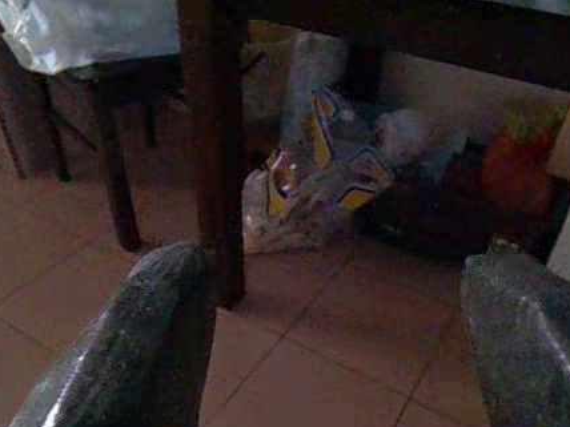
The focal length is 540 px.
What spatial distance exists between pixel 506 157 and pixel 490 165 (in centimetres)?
3.9

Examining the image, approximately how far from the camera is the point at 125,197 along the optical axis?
122.5cm

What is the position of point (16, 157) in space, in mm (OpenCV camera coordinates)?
(-719, -148, 1506)

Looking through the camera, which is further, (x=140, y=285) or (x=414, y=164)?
(x=414, y=164)

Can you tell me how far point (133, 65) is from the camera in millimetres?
1111

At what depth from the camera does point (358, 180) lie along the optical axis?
3.946 ft

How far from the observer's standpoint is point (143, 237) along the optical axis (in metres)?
1.324

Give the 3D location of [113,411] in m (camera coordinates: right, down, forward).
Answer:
(-0.019, 0.022, 0.061)

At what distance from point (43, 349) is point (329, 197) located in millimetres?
648

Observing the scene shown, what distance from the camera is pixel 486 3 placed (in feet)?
1.868

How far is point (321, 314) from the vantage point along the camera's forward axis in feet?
3.672

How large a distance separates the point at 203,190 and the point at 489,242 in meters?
0.655

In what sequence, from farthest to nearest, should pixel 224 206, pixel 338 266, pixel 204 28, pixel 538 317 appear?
pixel 338 266, pixel 224 206, pixel 204 28, pixel 538 317

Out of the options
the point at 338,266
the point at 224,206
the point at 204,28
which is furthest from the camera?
the point at 338,266

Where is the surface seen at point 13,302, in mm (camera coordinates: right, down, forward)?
(-561, 187, 1144)

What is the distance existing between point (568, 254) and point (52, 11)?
3.642ft

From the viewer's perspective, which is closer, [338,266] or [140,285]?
[140,285]

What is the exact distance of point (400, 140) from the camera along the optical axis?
1.223 metres

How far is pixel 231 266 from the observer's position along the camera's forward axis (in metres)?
1.082

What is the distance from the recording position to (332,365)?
1.015m

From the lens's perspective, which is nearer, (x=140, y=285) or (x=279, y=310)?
(x=140, y=285)

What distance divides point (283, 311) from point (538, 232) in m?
0.576

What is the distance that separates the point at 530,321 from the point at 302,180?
1136mm
